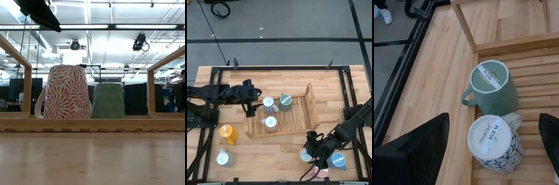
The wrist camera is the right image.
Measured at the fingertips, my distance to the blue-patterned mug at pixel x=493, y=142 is 13.9 cm.
